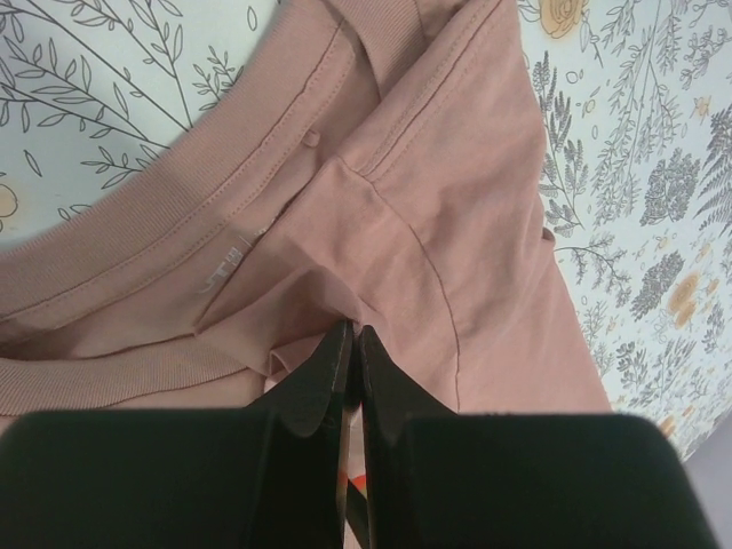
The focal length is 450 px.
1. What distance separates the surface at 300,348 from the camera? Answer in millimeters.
164 mm.
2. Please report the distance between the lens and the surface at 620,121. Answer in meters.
0.237 m.
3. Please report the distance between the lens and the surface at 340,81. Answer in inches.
5.9 in.
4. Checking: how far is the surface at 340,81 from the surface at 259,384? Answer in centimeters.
12.1 cm.
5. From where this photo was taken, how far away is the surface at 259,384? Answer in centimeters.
18.7 cm.
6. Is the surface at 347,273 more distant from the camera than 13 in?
No.
